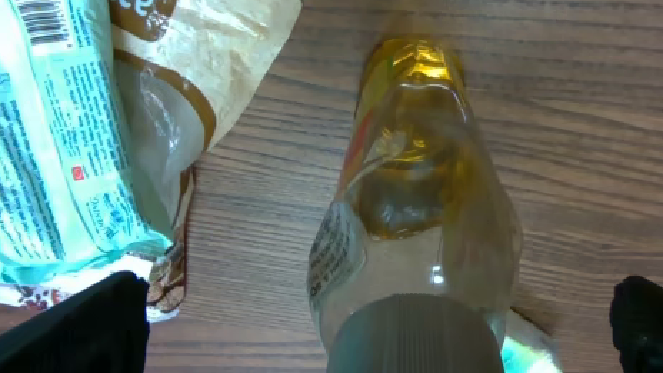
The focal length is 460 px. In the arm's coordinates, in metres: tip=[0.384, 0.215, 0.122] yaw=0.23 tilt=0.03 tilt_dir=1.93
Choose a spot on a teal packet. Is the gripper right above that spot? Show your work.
Teal packet: pixel (32, 122)
Going straight down, the gripper lands at: (394, 94)
Error right in the picture ≈ -0.130 m
Error up in the picture ≈ 0.007 m, ignoring height (the point only appears below the landing spot because of the viewpoint)
Picture right, in the arm's axes = (cos(yaw), sin(yaw)) = (cos(0.23), sin(0.23)) = (0.974, 0.228)
Picture up, in the arm's axes = (-sin(yaw), cos(yaw)) = (-0.228, 0.974)
Move = error right × picture right + error up × picture up = -0.130 × (0.974, 0.228) + 0.007 × (-0.228, 0.974) = (-0.128, -0.023) m
New position = tip + move = (0.384, 0.215) + (-0.128, -0.023) = (0.256, 0.192) m
Distance to move = √((-0.128)² + (-0.023)²) = 0.130 m
Lined up (within 0.02 m)? 0.130 ≥ 0.02, so no
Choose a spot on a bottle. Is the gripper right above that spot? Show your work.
Bottle: pixel (416, 245)
Going straight down, the gripper lands at: (394, 94)
Error right in the picture ≈ 0.005 m
Error up in the picture ≈ 0.017 m, ignoring height (the point only appears below the landing spot because of the viewpoint)
Picture right, in the arm's axes = (cos(yaw), sin(yaw)) = (cos(0.23), sin(0.23)) = (0.974, 0.228)
Picture up, in the arm's axes = (-sin(yaw), cos(yaw)) = (-0.228, 0.974)
Move = error right × picture right + error up × picture up = 0.005 × (0.974, 0.228) + 0.017 × (-0.228, 0.974) = (0.001, 0.018) m
New position = tip + move = (0.384, 0.215) + (0.001, 0.018) = (0.385, 0.233) m
Distance to move = √(0.001² + 0.018²) = 0.018 m
Lined up (within 0.02 m)? 0.018 < 0.02, so yes
